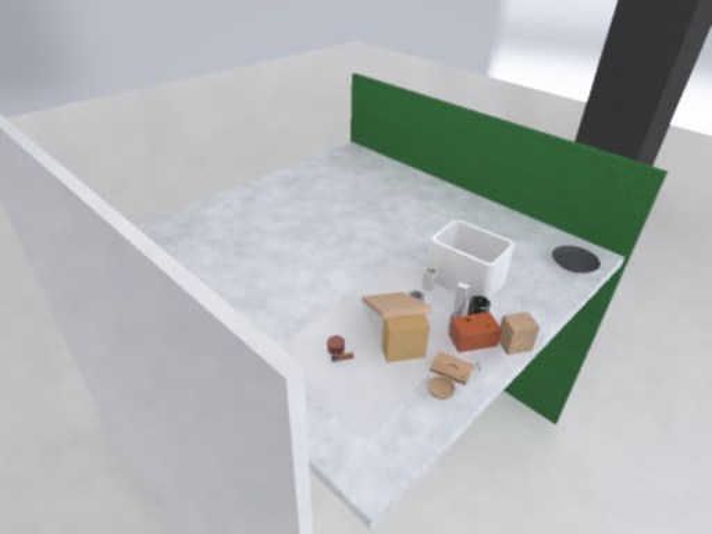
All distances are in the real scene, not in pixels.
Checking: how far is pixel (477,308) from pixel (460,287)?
0.06 m

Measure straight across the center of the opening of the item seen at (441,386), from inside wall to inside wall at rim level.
0.05 m

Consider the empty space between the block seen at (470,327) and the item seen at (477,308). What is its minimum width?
0.02 m

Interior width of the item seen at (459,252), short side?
0.12 m

